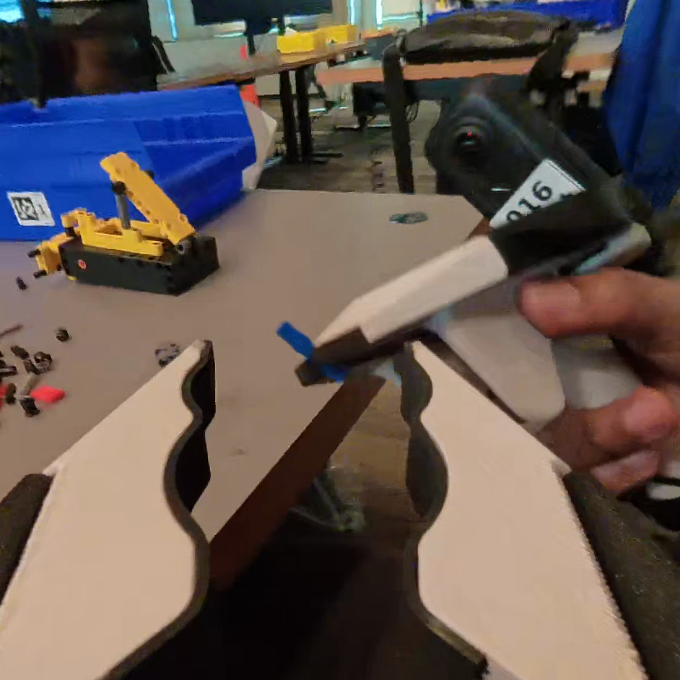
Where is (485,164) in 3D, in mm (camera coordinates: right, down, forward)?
(63, -76, 273)

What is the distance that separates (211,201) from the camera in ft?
1.927

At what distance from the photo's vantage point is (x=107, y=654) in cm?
6.1

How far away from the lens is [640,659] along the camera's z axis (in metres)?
0.064

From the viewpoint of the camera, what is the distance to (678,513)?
0.666ft

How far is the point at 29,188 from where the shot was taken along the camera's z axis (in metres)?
0.528

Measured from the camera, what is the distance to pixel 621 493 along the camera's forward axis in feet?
0.671

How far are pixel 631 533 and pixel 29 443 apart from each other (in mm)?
264

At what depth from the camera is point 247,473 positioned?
236 millimetres

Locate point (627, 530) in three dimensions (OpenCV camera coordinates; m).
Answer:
(0.041, 0.027, 0.082)

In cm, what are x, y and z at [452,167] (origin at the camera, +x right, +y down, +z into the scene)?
(5.0, -7.7, 28.0)

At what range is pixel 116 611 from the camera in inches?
2.60

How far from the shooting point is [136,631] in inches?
2.51
